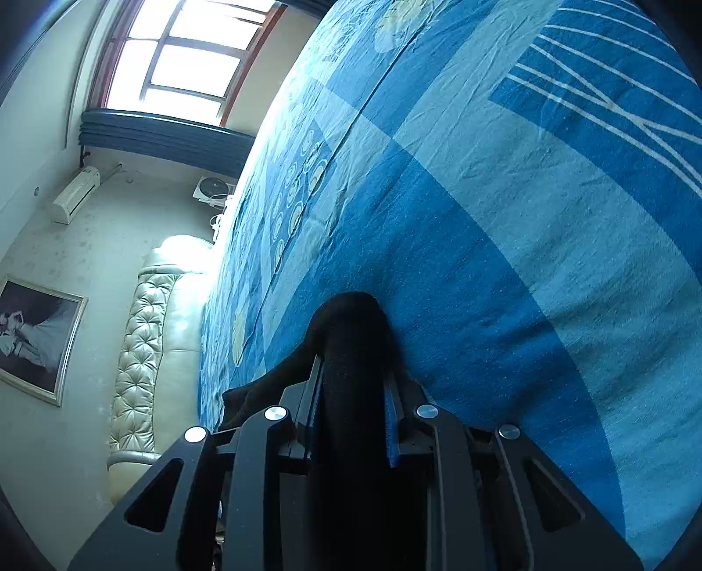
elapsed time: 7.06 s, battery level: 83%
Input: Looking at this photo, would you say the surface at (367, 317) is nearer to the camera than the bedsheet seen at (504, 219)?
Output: No
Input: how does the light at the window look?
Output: very bright and washed out
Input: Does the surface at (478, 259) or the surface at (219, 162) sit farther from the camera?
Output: The surface at (219, 162)
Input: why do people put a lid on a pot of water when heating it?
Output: so it boils faster
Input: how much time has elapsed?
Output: 7.06 s have elapsed.
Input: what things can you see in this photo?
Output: there's a patterned bed cover, a tufted headboard, a framed picture, a window, a wall air conditioner, some dark fabric and a black gripper.
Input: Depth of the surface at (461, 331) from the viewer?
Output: 7.8 centimeters
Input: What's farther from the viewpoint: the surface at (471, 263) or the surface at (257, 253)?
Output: The surface at (257, 253)
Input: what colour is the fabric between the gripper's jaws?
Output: black
